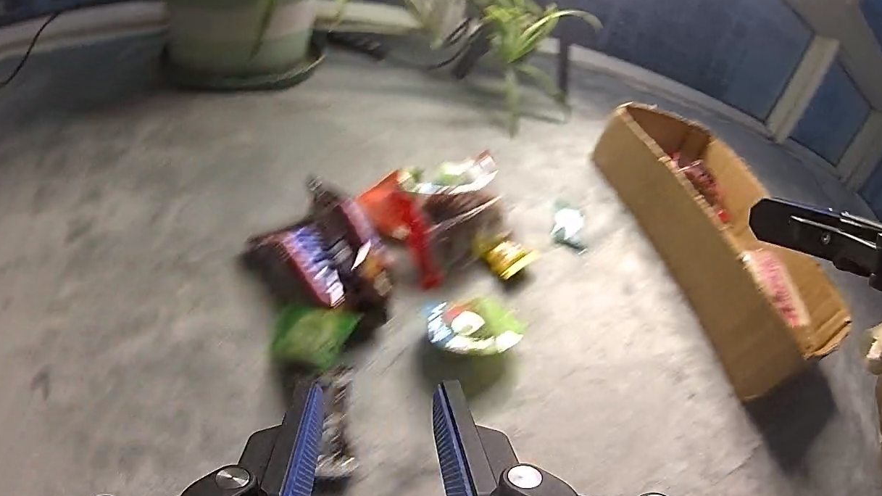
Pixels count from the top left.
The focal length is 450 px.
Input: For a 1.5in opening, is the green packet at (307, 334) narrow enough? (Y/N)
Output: Y
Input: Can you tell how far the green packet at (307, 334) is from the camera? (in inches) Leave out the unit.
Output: 7.3
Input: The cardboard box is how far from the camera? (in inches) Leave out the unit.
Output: 8.5
